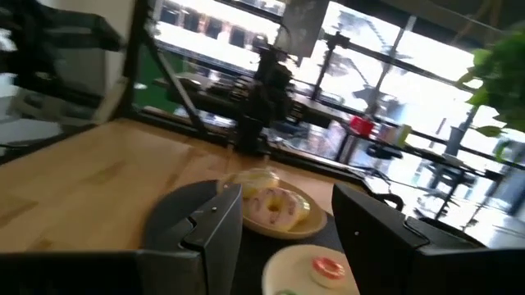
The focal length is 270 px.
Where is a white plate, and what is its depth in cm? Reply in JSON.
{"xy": [289, 265], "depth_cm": 35.4}
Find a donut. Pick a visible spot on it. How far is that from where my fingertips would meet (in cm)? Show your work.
Where the fingertips would meet: at (292, 194), depth ≈ 10.9 cm
Donut: at (274, 206), depth ≈ 43.9 cm
Forward = object depth − fingertip depth = 43.9 − 10.9 = 33.0 cm
Right of the fingertips ≈ 0.3 cm
Down from the fingertips ≈ 7.5 cm
Distance = √(forward² + right² + down²) = √(33.0² + 0.3² + 7.5²) = 33.8 cm
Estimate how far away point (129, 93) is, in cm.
69.8
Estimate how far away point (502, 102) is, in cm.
33.2
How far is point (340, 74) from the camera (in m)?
3.446
